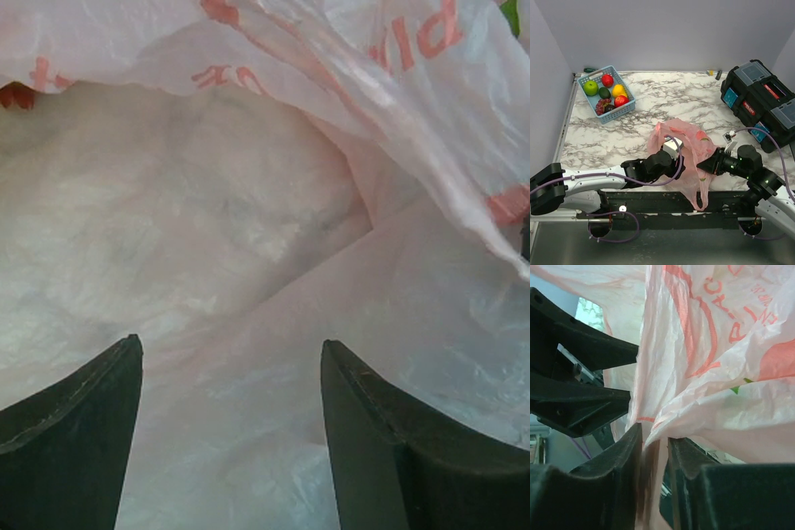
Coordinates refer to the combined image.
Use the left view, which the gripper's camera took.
Measured from the fingertips, the plastic bag at (223, 214) is 13 cm away.
